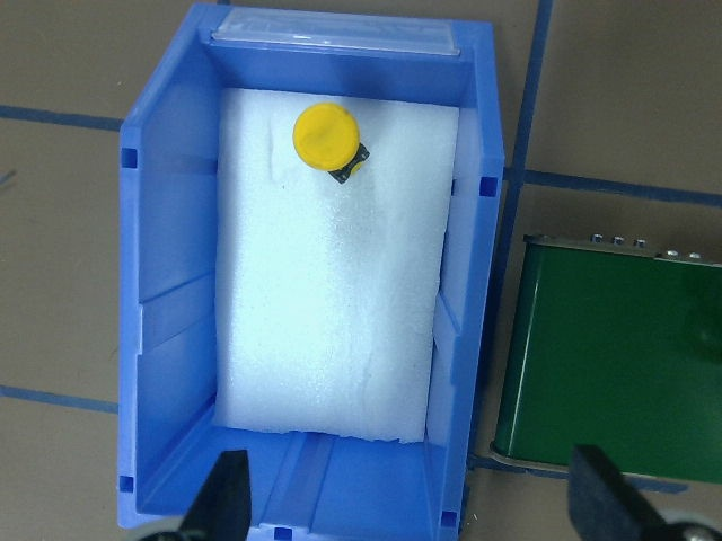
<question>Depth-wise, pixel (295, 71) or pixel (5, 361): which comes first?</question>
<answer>pixel (295, 71)</answer>
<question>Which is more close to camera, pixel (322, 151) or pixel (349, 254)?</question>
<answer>pixel (322, 151)</answer>
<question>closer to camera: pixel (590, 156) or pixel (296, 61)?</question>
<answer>pixel (296, 61)</answer>
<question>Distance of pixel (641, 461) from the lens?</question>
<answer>356 millimeters</answer>
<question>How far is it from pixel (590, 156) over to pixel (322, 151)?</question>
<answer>219 millimeters</answer>
